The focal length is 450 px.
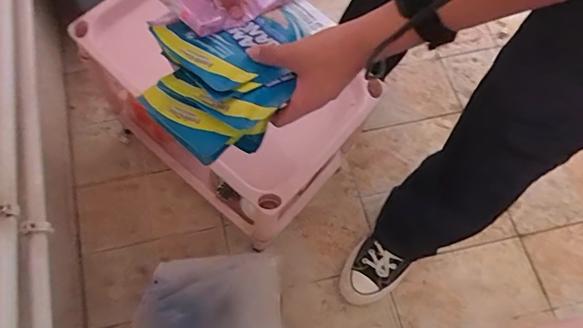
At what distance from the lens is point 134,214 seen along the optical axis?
889mm

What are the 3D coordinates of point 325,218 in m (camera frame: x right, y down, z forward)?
(0.069, 0.113, 0.938)

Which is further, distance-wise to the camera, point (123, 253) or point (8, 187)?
point (123, 253)

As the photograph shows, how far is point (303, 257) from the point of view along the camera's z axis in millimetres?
896

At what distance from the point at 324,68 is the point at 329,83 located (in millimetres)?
15

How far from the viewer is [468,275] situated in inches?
36.59

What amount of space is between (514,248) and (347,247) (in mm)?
355

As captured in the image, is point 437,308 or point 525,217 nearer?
point 437,308

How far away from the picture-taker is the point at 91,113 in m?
0.98

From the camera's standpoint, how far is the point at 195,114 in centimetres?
44.3

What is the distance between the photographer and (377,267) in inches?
33.82

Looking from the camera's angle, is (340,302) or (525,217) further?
(525,217)

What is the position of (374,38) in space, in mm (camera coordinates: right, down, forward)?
(76, -117, 430)

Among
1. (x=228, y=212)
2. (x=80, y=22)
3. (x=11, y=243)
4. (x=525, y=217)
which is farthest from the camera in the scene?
(x=525, y=217)

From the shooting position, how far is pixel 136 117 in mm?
879

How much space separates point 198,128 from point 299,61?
0.12 metres

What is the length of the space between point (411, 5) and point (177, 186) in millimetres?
666

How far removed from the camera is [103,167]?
0.92 metres

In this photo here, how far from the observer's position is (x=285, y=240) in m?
0.89

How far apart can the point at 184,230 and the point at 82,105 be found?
1.321 ft

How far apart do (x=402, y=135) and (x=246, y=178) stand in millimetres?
485

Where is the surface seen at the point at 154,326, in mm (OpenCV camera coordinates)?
(-216, 257, 681)

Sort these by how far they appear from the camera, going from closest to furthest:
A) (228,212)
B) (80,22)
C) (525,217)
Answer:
(80,22), (228,212), (525,217)
